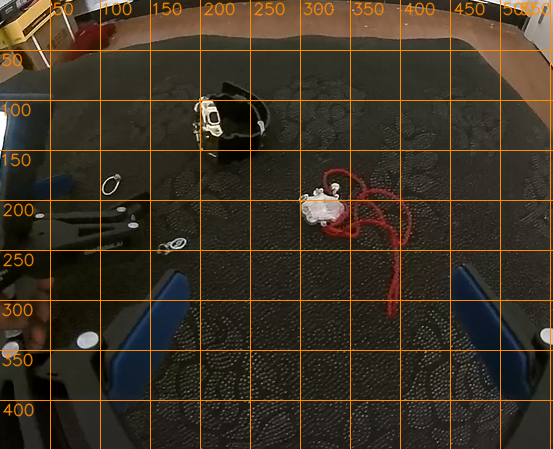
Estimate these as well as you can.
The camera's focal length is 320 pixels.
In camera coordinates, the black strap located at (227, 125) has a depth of 26 centimeters.
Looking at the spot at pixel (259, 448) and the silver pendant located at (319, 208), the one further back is the silver pendant located at (319, 208).
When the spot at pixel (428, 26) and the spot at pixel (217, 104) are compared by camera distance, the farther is the spot at pixel (428, 26).
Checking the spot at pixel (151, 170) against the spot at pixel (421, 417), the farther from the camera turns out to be the spot at pixel (151, 170).
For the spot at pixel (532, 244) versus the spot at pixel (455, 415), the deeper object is the spot at pixel (532, 244).
